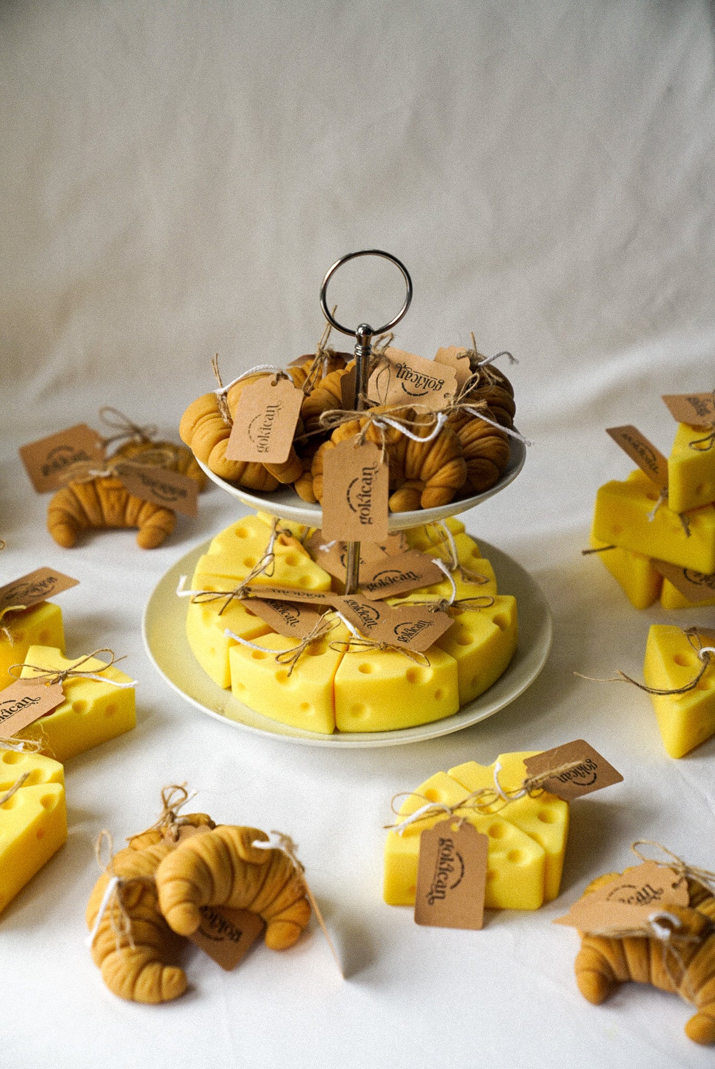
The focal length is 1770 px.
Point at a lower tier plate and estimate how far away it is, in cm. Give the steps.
Pixel: (245, 719)
Opposite edges: (155, 664), (547, 654)
Size in pixels = √((547 − 155)² + (664 − 654)²) = 392 px
True size ≈ 20.0 cm
Distance from the camera = focal length × true size / size in pixels = 1770 × 20.0 / 392 = 90.3 cm
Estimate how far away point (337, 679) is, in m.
0.83
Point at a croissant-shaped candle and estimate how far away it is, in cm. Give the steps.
Pixel: (142, 937)
Opposite edges: (127, 849), (142, 1000)
Size in pixels = √((142 − 127)² + (1000 − 849)²) = 152 px
True size ≈ 6.3 cm
Distance from the camera = focal length × true size / size in pixels = 1770 × 6.3 / 152 = 73.4 cm
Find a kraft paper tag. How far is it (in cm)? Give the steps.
Pixel: (629, 899)
Opposite edges: (553, 923), (686, 880)
Size in pixels = √((686 − 553)² + (923 − 880)²) = 140 px
True size ≈ 5.8 cm
Distance from the camera = focal length × true size / size in pixels = 1770 × 5.8 / 140 = 73.3 cm
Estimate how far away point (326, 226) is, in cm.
118.9
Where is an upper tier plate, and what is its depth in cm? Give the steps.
Pixel: (397, 522)
Opposite edges: (227, 493), (513, 480)
Size in pixels = √((513 − 227)² + (493 − 480)²) = 286 px
True size ≈ 13.2 cm
Distance from the camera = focal length × true size / size in pixels = 1770 × 13.2 / 286 = 81.7 cm
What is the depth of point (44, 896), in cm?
78.1
